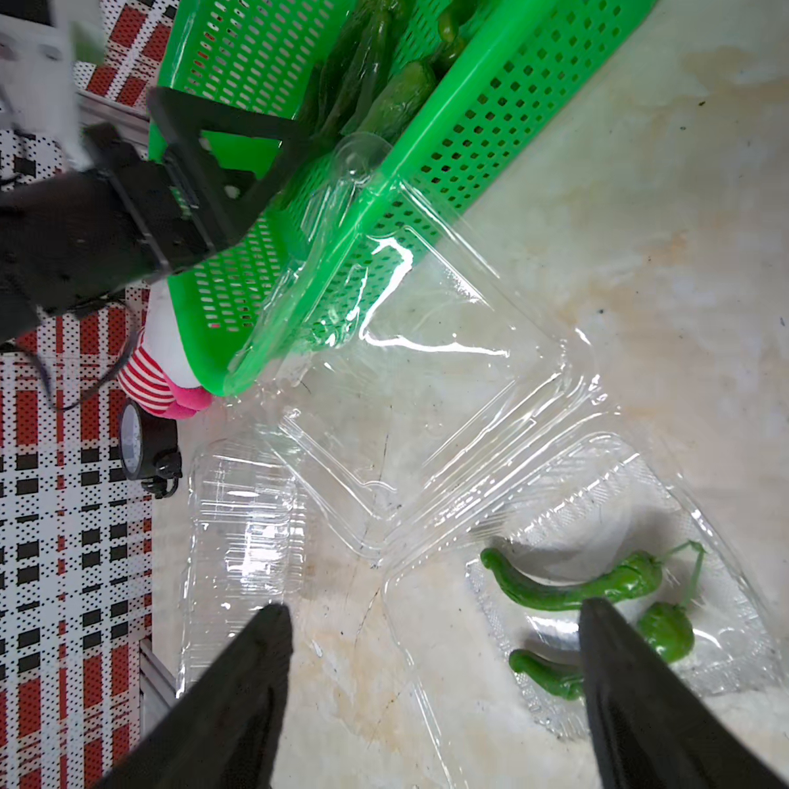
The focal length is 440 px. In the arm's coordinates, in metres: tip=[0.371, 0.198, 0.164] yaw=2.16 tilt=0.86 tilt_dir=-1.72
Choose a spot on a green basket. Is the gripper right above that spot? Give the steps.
Green basket: pixel (247, 47)
Where the gripper would land: (641, 523)
Error right in the image: about -0.256 m
Error up in the image: about 0.315 m
Image right, in the arm's axes = (cos(yaw), sin(yaw)) = (cos(2.16), sin(2.16)) = (-0.556, 0.831)
Image up, in the arm's axes = (-sin(yaw), cos(yaw)) = (-0.831, -0.556)
Move = error right * image right + error up * image up = -0.256 * (-0.556, 0.831) + 0.315 * (-0.831, -0.556) = (-0.119, -0.388) m
Target = tip + move = (0.371, 0.198) + (-0.119, -0.388) = (0.252, -0.190) m
Distance to move = sqrt((-0.119)^2 + (-0.388)^2) = 0.406 m
Lined up (within 0.02 m)? 0.406 >= 0.02, so no
